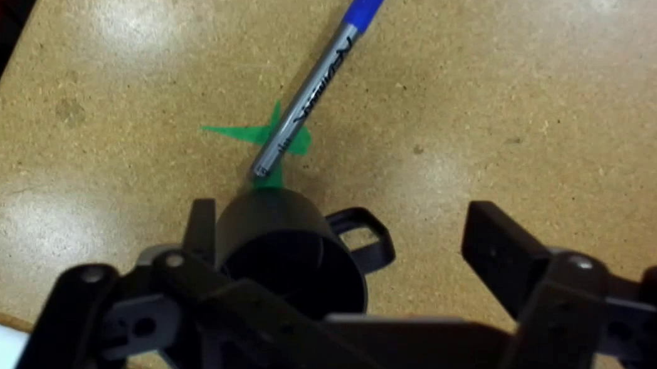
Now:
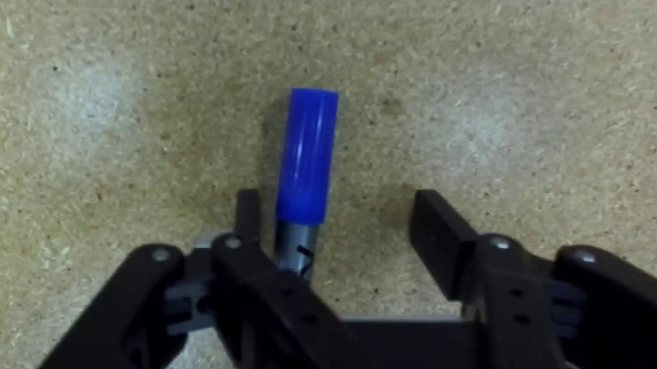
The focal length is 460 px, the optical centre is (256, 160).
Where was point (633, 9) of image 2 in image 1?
[551, 9]
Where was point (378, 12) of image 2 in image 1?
out of view
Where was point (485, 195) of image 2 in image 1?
[441, 68]
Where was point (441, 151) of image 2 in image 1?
[430, 34]
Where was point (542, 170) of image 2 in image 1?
[474, 69]
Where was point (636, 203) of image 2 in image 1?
[511, 110]
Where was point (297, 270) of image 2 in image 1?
[340, 48]
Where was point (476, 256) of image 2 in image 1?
on the gripper
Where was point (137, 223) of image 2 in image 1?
out of view
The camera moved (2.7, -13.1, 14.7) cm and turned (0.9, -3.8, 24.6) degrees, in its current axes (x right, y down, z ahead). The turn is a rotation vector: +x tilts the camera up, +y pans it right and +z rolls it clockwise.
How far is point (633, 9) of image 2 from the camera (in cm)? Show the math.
Match in image 1: (551, 9)
Lens distortion: small
Corrected for the turn = (551, 9) rotated by (-0.9, 3.8, -24.6) degrees = (500, -108)
Disparity in x = 500 - 633 = -133 px
Pixels from centre = 500 - 256 = 244 px
Depth = (focal length * move right - pixels from centre * move ahead) / disparity = (460 * 2.7 - 244 * 14.7) / (-133) = (1242 - 3586.8) / (-133) = -2344.8 / (-133) = 17.6 cm
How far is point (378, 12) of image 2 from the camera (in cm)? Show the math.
Match in image 1: out of view, so can't triangulate
Depth: about 17.1 cm
